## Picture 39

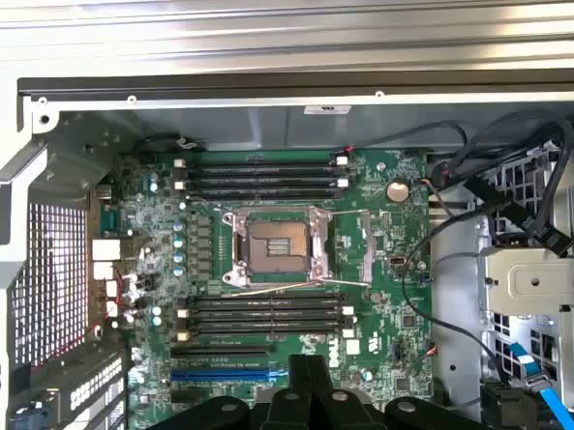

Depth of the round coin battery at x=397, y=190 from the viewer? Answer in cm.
36.1 cm

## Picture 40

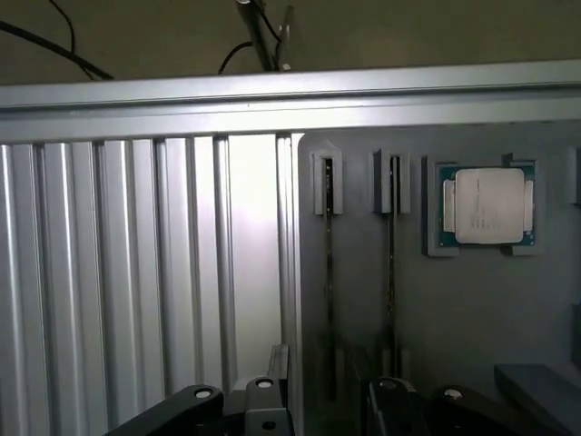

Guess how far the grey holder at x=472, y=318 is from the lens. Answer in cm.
21.3 cm

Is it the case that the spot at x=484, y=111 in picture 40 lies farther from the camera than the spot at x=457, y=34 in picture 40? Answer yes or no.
no

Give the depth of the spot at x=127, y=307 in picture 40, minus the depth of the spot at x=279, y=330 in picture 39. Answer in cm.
-11.7 cm

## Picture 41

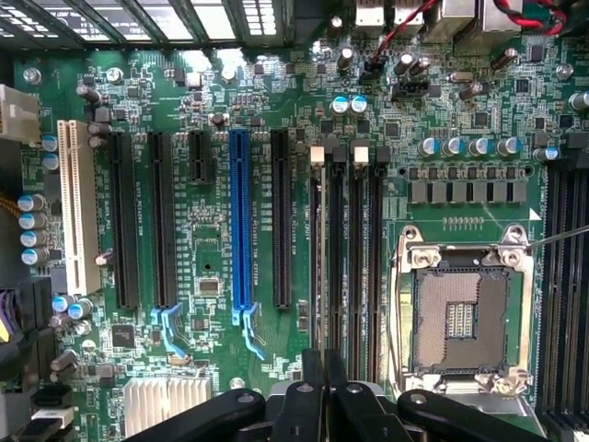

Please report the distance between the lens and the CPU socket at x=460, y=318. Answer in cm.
19.6 cm

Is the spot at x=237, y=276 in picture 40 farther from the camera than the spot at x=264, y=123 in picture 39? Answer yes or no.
no

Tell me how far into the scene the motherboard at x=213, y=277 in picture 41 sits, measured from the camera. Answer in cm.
19.4 cm

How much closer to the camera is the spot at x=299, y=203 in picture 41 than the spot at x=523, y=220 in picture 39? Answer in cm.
11.5 cm

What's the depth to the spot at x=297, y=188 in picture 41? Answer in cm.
19.0 cm

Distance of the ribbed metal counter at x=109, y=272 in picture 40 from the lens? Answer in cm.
23.7 cm

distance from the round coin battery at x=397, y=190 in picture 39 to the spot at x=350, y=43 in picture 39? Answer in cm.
15.4 cm

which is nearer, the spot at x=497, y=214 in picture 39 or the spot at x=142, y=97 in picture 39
the spot at x=142, y=97 in picture 39

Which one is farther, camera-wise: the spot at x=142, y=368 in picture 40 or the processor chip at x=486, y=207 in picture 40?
the spot at x=142, y=368 in picture 40

